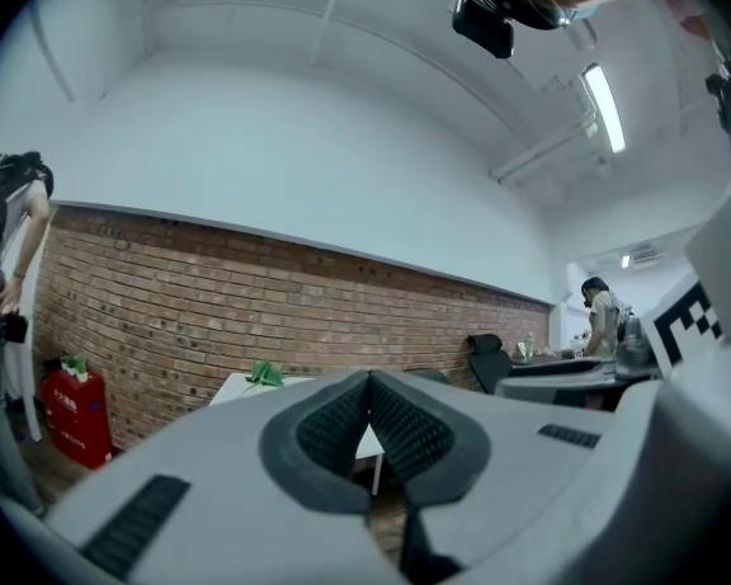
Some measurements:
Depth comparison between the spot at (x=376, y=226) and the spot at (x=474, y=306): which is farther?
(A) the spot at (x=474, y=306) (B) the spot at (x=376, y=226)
(A)
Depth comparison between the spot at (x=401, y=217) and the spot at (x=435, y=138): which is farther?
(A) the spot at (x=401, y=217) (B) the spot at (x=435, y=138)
(B)
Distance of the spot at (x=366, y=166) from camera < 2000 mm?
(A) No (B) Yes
(B)
